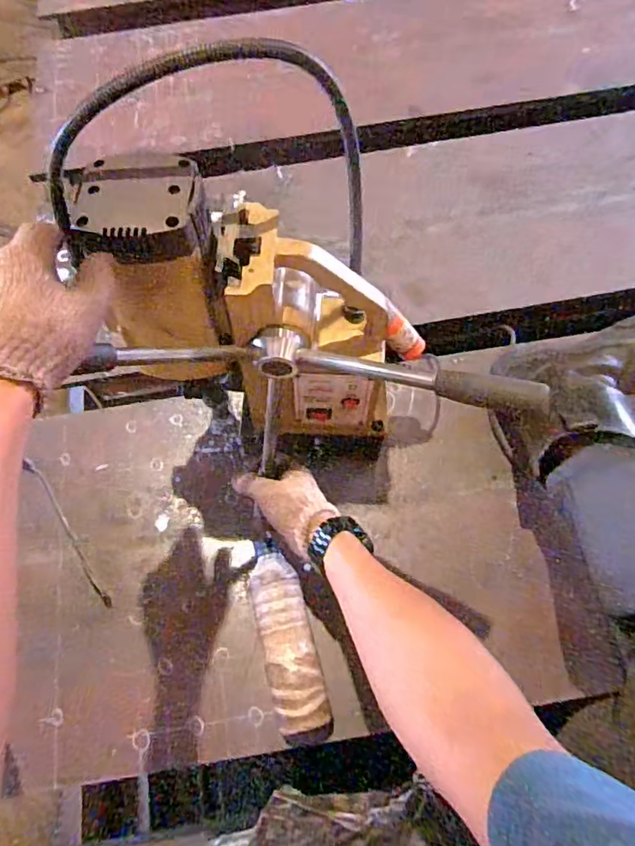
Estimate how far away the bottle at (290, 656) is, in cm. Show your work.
Endpoints: (261, 542), (310, 744)
True size: about 25.2 cm
Size in pixels = sqrt((310 - 261)^2 + (744 - 542)^2) = 208 px
Focal length: about 550 px
Distance = focal length * true size / size in pixels = 550 * 25.2 / 208 = 66.6 cm
